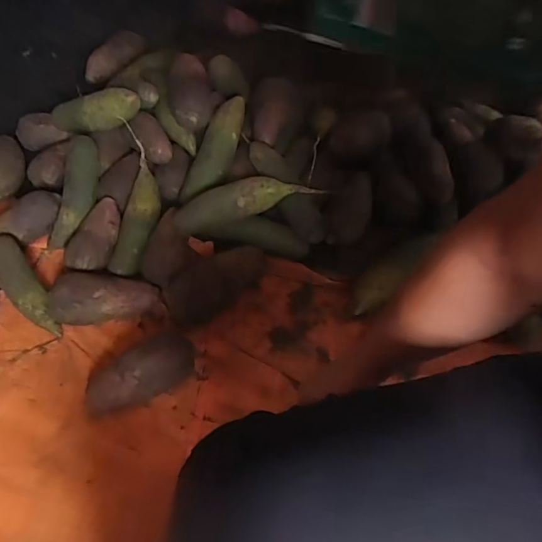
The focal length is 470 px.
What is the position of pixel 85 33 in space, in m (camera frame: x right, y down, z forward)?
(-0.416, -0.532, 1.064)

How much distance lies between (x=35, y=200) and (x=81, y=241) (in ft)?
0.381

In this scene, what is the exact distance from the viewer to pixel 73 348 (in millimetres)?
720

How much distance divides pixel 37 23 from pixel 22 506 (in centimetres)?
96.6

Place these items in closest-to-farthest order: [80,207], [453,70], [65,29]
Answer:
[453,70] → [80,207] → [65,29]

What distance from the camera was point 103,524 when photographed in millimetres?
595

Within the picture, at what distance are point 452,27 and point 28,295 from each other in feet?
2.138

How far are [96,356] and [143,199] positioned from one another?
0.847 ft

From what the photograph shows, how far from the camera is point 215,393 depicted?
68.7 cm

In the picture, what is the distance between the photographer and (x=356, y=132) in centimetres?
80.8

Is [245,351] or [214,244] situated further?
[214,244]

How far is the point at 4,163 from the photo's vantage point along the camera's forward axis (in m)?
0.807

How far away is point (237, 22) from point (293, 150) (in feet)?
1.443

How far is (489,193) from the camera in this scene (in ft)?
2.689

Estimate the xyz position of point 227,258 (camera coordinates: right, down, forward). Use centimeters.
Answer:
(-7.1, -2.1, 77.7)

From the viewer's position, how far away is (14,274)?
715 mm

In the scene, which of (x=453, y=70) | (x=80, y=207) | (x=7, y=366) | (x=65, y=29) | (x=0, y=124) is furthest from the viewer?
(x=65, y=29)

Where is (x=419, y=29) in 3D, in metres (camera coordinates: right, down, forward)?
(0.126, -0.205, 0.402)

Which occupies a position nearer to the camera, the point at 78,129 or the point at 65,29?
the point at 78,129

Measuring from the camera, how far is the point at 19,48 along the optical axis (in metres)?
1.032

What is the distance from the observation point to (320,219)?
77.0 cm

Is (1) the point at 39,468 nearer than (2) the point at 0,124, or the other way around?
(1) the point at 39,468

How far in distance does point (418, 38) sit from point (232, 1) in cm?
77.2
